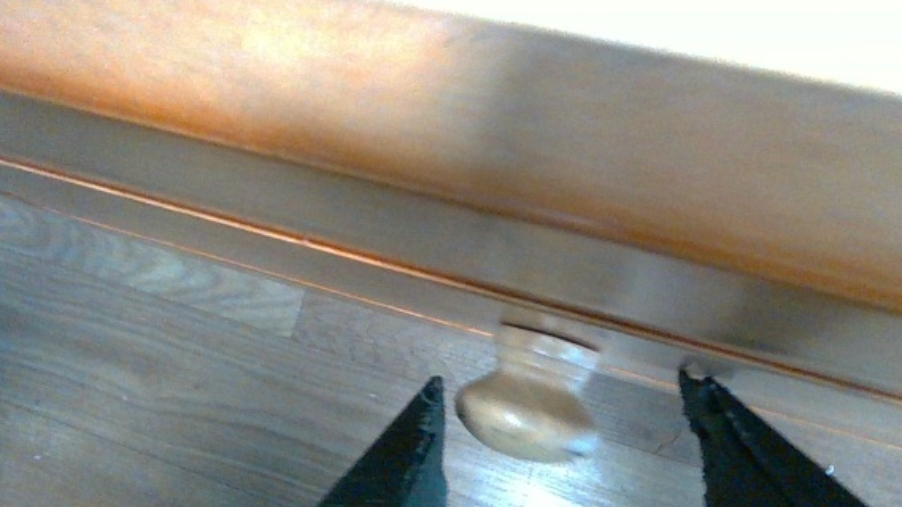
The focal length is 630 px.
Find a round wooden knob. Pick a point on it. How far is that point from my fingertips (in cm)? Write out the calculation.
Where the fingertips would meet: at (558, 391), depth ≈ 10.0 cm
Round wooden knob: at (528, 410), depth ≈ 10.2 cm
Forward = object depth − fingertip depth = 10.2 − 10.0 = 0.2 cm
Right of the fingertips ≈ -0.5 cm
Down from the fingertips ≈ 0.4 cm
Total distance = √(forward² + right² + down²) = √(0.2² + (-0.5)² + 0.4²) = 0.7 cm
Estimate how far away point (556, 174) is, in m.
0.062
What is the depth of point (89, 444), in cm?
48.8
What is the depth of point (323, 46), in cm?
6.3
